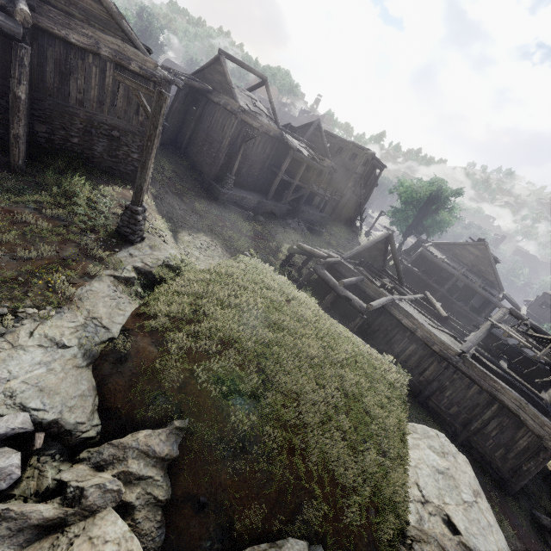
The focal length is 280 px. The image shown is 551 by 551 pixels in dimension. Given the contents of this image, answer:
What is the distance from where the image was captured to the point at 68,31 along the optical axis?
10250 millimetres

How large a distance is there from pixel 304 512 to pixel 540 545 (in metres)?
13.8

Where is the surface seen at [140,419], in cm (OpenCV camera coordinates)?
(-272, 291, 557)

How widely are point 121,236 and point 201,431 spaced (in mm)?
7088

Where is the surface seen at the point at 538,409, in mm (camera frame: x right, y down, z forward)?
(13634, 6940, 14281)

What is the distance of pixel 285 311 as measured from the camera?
913 cm

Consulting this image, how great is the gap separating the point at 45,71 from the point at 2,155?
361cm

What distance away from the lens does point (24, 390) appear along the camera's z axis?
468cm

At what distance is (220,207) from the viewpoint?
72.9 ft

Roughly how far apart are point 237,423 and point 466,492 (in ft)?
32.3

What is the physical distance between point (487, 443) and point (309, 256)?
14881 mm

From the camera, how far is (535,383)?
17.5 metres

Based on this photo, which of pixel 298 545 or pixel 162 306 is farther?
pixel 162 306

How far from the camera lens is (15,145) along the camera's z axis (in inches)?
374

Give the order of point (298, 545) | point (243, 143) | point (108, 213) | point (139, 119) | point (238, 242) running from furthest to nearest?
point (243, 143) → point (238, 242) → point (139, 119) → point (108, 213) → point (298, 545)

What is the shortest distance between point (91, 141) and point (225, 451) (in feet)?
46.0

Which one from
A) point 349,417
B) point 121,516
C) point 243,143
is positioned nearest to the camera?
point 121,516

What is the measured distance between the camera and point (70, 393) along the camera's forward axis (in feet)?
16.9

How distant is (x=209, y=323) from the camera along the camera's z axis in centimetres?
726

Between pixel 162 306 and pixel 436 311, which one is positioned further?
pixel 436 311

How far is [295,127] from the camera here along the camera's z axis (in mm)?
31516

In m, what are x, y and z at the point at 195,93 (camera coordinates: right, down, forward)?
(-7.20, -16.28, 24.62)

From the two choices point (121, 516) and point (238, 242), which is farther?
point (238, 242)
